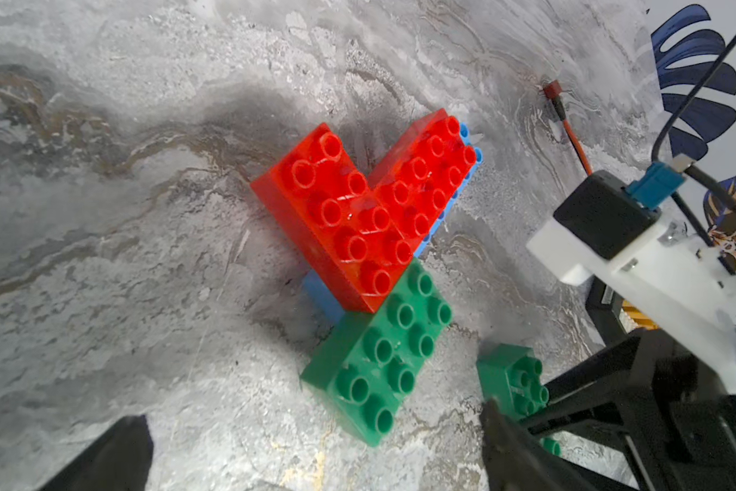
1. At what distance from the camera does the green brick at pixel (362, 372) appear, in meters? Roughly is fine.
0.13 m.
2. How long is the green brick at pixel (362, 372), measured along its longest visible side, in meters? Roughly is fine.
Roughly 0.06 m at its longest.
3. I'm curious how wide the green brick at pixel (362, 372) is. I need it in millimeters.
About 34 mm, judging by the image.
